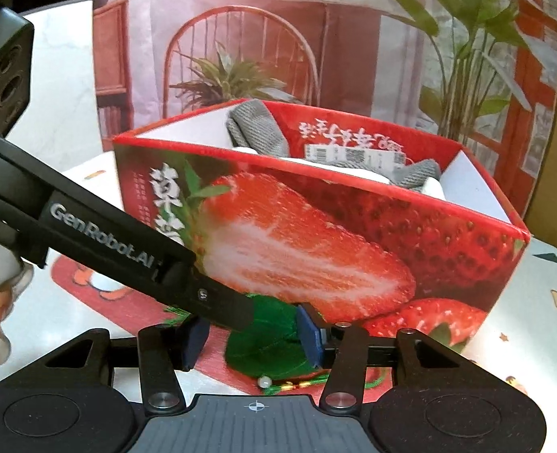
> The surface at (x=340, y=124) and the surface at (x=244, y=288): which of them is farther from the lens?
the surface at (x=340, y=124)
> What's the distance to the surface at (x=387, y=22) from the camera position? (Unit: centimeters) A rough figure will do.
45 cm
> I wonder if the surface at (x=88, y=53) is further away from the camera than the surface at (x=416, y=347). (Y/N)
Y
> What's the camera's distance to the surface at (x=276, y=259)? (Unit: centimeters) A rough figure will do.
20 cm
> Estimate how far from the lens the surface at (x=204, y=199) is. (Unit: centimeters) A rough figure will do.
20 cm
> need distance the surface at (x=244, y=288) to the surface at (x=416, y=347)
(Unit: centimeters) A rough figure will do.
16 cm
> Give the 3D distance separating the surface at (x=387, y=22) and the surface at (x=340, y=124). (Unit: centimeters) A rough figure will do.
31 cm
